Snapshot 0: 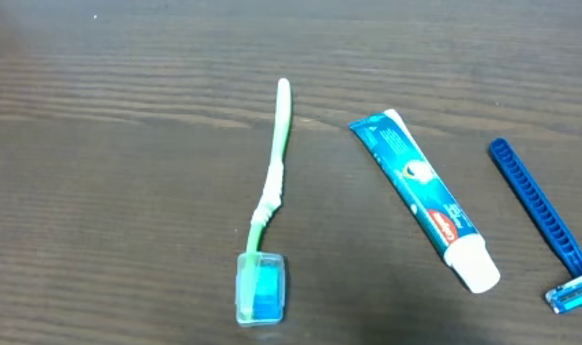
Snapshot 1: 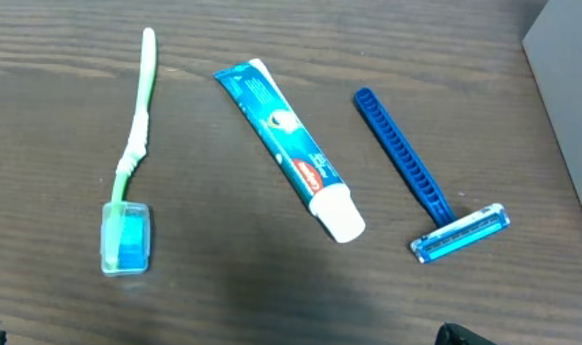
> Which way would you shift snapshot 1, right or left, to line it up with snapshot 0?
Right.
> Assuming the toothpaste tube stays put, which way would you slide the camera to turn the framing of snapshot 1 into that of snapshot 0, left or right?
Left.
